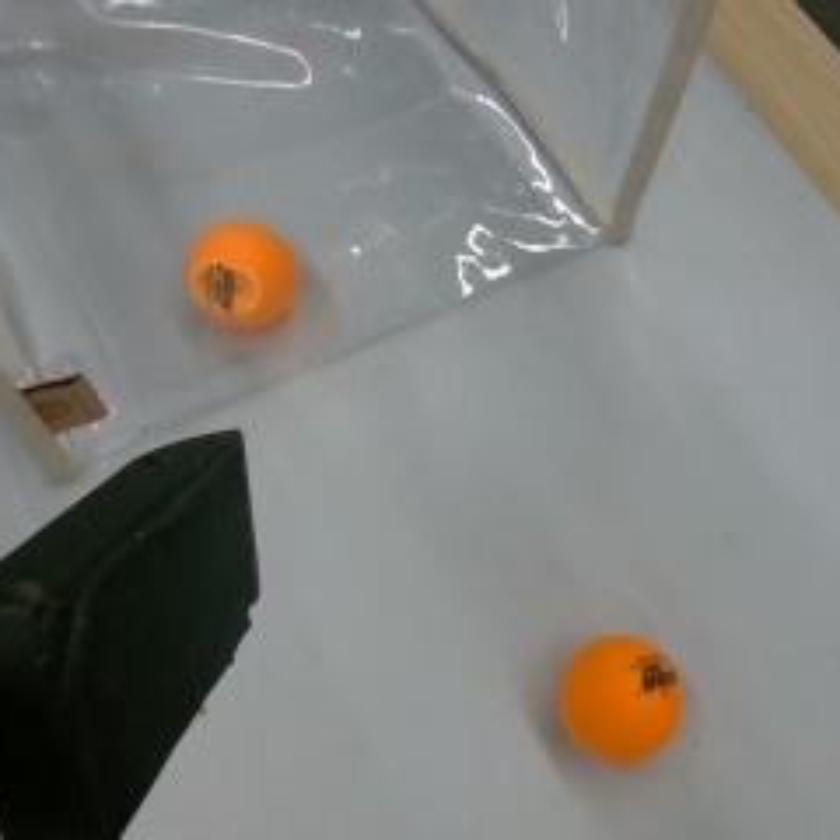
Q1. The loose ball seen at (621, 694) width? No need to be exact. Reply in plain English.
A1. Approximately 4 cm.

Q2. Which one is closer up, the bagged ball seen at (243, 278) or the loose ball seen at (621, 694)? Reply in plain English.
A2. Looks like the loose ball.

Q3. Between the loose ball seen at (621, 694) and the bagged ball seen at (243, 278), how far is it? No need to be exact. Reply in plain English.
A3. ~19 cm

